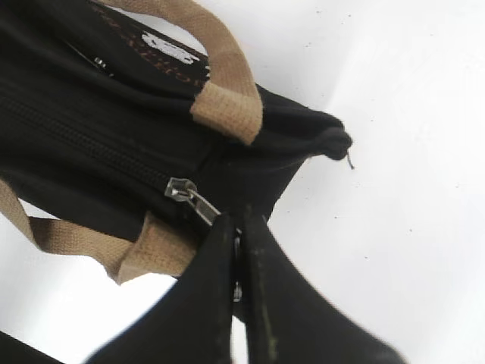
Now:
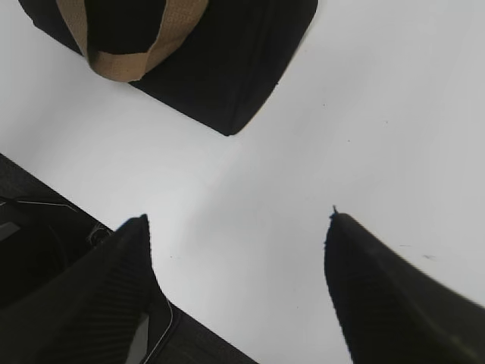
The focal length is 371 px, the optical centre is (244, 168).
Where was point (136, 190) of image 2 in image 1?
hidden
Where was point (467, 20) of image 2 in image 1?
out of view
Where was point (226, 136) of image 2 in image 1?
hidden
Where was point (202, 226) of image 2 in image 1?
out of view
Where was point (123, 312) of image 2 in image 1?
on the gripper
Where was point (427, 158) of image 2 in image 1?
[454, 272]
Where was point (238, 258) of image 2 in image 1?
out of view
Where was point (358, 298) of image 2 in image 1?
on the gripper
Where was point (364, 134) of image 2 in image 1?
[380, 252]
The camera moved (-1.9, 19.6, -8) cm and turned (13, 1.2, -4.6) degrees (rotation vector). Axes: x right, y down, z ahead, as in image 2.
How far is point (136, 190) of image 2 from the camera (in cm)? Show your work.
Same point in image 1: hidden, so can't triangulate
Depth ≈ 37.6 cm
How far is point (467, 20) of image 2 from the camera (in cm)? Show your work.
Same point in image 1: out of view, so can't triangulate
Depth ≈ 41.3 cm
